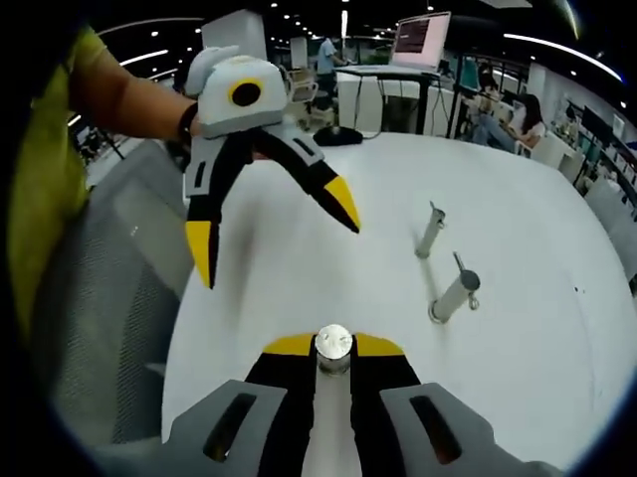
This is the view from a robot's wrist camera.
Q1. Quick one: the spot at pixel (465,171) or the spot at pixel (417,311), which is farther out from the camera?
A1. spot at pixel (465,171)

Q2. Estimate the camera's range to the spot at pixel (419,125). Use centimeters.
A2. 71.5

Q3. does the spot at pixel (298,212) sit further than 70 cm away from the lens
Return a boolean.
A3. False

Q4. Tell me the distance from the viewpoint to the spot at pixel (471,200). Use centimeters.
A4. 28.9

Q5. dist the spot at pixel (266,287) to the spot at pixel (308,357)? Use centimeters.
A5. 13.9

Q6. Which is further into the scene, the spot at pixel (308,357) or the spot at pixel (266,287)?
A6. spot at pixel (266,287)

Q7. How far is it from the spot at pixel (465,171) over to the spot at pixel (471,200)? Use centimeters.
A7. 10.8

